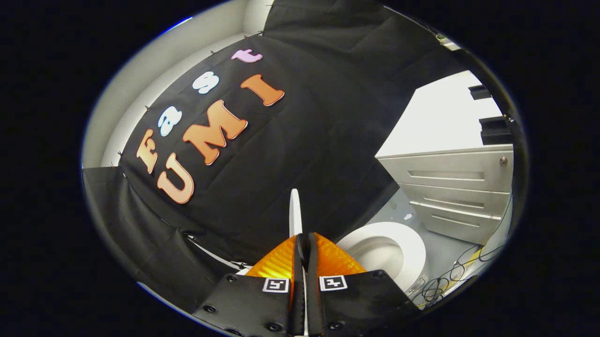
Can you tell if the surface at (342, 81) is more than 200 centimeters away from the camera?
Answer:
no
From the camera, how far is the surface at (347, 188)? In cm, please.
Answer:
about 116.2 centimeters
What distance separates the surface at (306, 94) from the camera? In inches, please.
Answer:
about 39.9 inches
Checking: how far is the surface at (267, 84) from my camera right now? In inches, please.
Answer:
about 36.6 inches
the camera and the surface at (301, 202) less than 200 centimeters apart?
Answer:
yes
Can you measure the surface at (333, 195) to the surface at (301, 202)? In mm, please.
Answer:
about 260 millimeters
